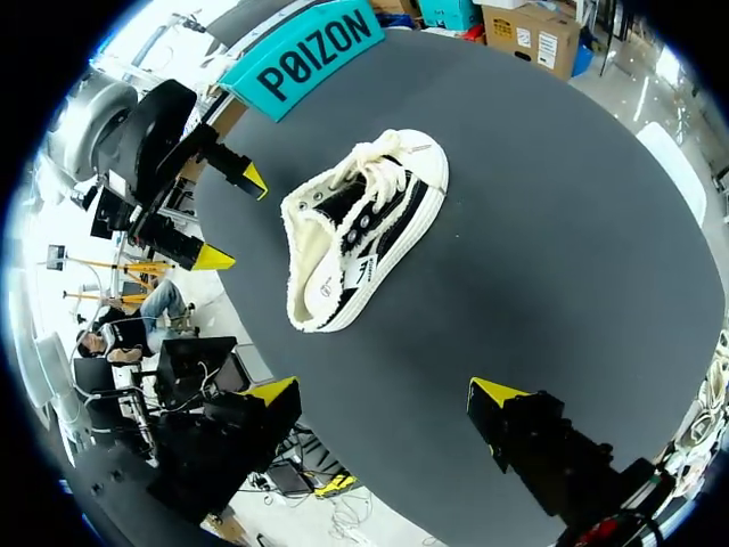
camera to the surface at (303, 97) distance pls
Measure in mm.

The depth is 373 millimetres.

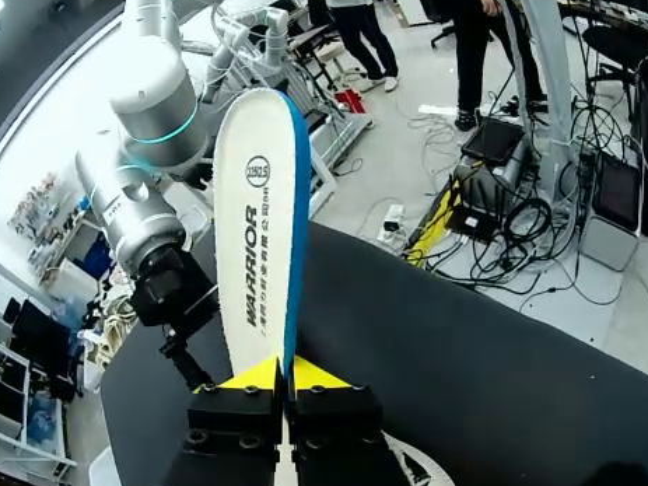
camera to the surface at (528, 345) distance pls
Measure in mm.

The depth is 254 millimetres.

